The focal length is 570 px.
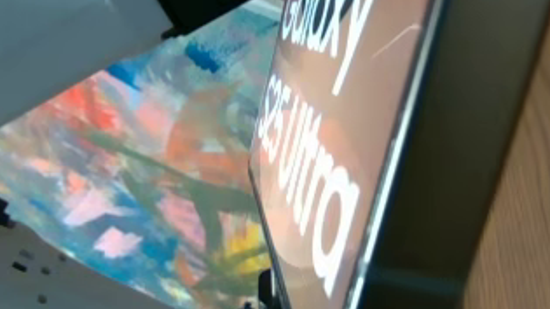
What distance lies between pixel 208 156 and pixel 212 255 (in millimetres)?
335

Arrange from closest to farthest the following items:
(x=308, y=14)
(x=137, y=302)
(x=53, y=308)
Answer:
(x=308, y=14), (x=53, y=308), (x=137, y=302)

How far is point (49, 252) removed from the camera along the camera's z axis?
0.333 m

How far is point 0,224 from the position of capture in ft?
1.078

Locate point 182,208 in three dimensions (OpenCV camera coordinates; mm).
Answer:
(-197, 115, 1207)

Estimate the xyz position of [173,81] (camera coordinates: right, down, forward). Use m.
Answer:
(-0.171, -0.124, 0.954)

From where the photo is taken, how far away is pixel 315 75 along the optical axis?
7.5 cm

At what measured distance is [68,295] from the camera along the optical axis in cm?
32.4

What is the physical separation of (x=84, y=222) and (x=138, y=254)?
152 millimetres

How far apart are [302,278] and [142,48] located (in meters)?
0.193

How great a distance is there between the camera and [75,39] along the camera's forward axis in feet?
0.752

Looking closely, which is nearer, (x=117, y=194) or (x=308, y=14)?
(x=308, y=14)

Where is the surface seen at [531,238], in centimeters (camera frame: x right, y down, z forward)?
(19.5, 6.3, 43.3)

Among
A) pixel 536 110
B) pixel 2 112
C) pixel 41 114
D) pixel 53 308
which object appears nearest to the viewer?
pixel 2 112

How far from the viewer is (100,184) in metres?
1.189

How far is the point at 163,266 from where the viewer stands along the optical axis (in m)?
1.387

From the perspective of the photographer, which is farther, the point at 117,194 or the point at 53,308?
the point at 117,194

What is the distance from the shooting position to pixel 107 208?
1.247 m

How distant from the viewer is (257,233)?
1.224 meters

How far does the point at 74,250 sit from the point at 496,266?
115.8cm

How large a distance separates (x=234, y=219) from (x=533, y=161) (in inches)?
31.69

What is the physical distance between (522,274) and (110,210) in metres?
0.989

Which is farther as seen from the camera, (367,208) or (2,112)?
(2,112)
